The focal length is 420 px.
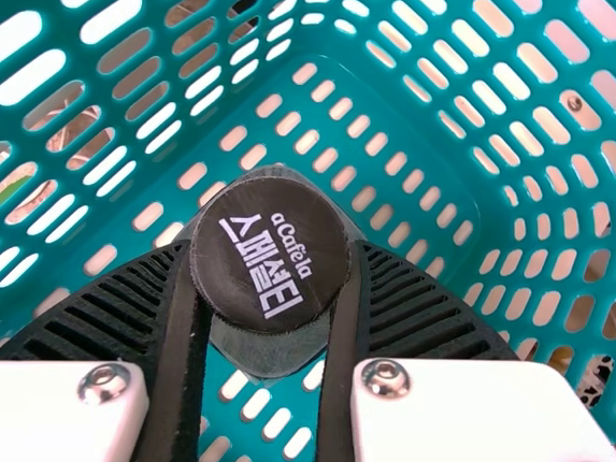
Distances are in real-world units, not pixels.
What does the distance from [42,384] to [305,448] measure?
0.228 m

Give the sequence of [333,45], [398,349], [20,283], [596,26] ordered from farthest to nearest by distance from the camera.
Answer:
[333,45]
[20,283]
[596,26]
[398,349]

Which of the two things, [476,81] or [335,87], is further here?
[335,87]

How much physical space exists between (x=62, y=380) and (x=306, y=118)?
0.250 meters

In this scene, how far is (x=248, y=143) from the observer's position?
27.8cm

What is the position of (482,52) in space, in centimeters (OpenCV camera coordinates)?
(9.9, -10.2, 23.5)

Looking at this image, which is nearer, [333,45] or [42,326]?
[42,326]

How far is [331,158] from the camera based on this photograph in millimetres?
292

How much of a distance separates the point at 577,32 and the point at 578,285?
0.406 ft

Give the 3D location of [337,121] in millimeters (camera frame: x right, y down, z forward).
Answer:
(21, -78, 296)

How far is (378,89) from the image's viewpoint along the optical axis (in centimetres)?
30.2

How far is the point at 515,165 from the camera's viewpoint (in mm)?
272

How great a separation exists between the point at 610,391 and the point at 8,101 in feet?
0.798

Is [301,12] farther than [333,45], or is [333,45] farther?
[333,45]

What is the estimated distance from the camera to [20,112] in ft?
0.458

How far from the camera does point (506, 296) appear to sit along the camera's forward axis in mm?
248

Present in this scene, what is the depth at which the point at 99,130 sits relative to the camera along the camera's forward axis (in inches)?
7.08

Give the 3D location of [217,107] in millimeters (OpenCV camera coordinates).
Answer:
(-56, -76, 256)

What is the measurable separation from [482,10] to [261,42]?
0.122 m

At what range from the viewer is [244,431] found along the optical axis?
0.254m

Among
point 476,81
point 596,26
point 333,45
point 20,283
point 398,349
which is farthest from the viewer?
point 333,45

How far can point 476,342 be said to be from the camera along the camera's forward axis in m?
0.084

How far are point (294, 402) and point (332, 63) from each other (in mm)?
232
